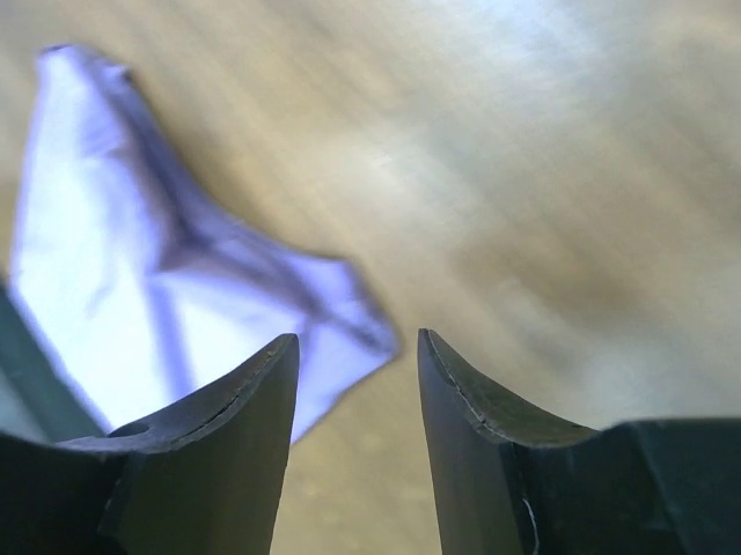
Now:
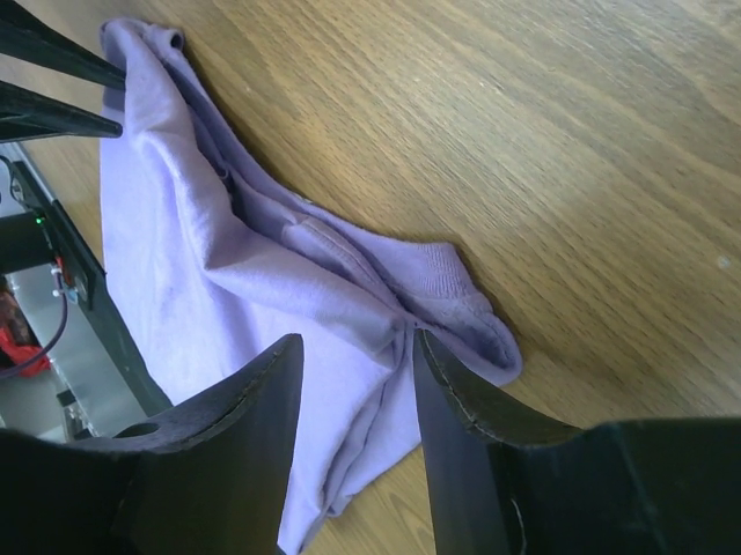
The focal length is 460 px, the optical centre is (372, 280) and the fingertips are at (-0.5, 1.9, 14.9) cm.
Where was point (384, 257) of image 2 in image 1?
[300, 268]
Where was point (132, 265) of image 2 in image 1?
[57, 266]
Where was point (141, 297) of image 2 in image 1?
[64, 297]
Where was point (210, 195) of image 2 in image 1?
[159, 213]
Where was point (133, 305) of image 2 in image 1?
[54, 304]
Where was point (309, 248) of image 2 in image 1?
[240, 258]
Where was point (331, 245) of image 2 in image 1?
[259, 257]
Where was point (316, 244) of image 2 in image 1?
[246, 256]
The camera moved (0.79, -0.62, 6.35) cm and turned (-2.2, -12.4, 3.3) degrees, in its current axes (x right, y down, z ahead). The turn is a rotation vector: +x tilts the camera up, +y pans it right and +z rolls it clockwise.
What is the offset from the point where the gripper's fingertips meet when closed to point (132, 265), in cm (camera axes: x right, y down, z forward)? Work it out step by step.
Same point in image 1: (57, 266)
Lens distortion: small
Without the rotation = (57, 266) rotated by (2.2, 12.4, -3.3) degrees = (185, 264)
Shift in x = 185 − 132 = 53 px
Pixels from centre = 185 − 372 = -187 px
Depth = (focal length × move right − pixels from centre × move ahead) / shift = (460 × 0.79 − (-187) × 6.35) / 53 = (363.4 − (-1187.45)) / 53 = 1550.85 / 53 = 29.3 cm
Right of the camera ≈ -15.5 cm
Down from the camera ≈ -1.0 cm
Offset = (right, down, depth) − fingertips = (-15.5, -1.0, 29.3) − (-0.5, 1.9, 14.9) = (-15.0, -2.9, 14.4) cm
Would the fingertips close on that exact spot? no
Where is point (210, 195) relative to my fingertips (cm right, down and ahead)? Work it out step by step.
Same point in image 1: (159, 213)
Lens distortion: small
Without the rotation = (159, 213) rotated by (2.2, 12.4, -3.3) degrees = (266, 209)
Shift in x = 266 − 210 = 56 px
Pixels from centre = 266 − 372 = -106 px
Depth = (focal length × move right − pixels from centre × move ahead) / shift = (460 × 0.79 − (-106) × 6.35) / 56 = (363.4 − (-673.1)) / 56 = 1036.5 / 56 = 18.5 cm
Right of the camera = (x − centre x) × depth / focal length = (210 − 372) × 18.5 / 460 = -6.5 cm
Down from the camera = (y − centre y) × depth / focal length = (195 − 280) × 18.5 / 460 = -3.4 cm
Offset = (right, down, depth) − fingertips = (-6.5, -3.4, 18.5) − (-0.5, 1.9, 14.9) = (-6.0, -5.3, 3.6) cm
Would the fingertips close on that exact spot? no
